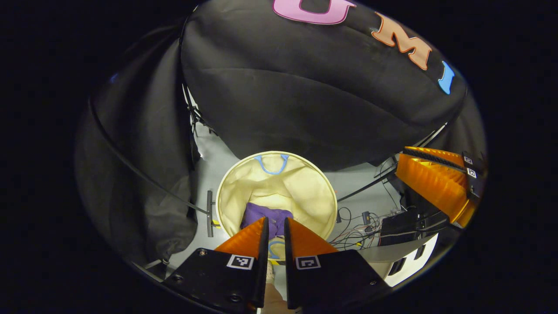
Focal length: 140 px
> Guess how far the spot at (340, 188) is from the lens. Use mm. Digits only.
641
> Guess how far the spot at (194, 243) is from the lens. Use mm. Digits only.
474
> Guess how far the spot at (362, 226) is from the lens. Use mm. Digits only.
657
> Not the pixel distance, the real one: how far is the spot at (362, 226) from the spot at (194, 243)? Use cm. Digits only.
95.8
